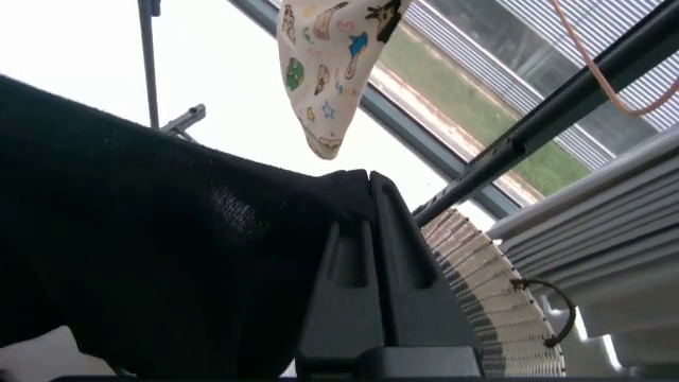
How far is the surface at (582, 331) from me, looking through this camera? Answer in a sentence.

The depth at the surface at (582, 331) is 134 centimetres.

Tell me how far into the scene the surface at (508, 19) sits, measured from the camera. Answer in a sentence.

Looking through the camera, the surface at (508, 19) is about 113 centimetres away.

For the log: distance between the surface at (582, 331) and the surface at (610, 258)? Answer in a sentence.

The surface at (582, 331) and the surface at (610, 258) sit about 43 centimetres from each other.

